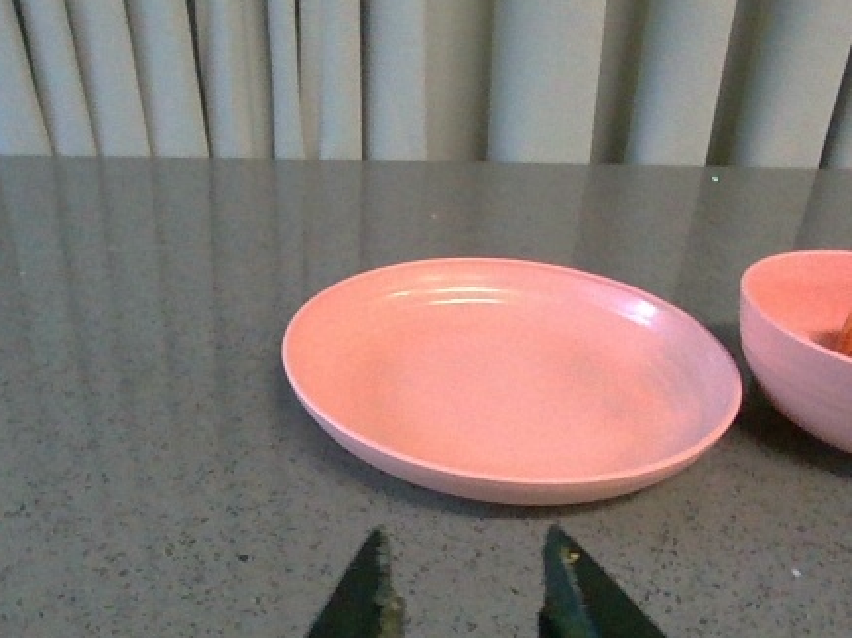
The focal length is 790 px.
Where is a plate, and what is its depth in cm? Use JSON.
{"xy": [506, 381], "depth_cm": 36.5}
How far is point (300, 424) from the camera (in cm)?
33.8
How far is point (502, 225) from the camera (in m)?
0.578
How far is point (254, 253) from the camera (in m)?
0.514
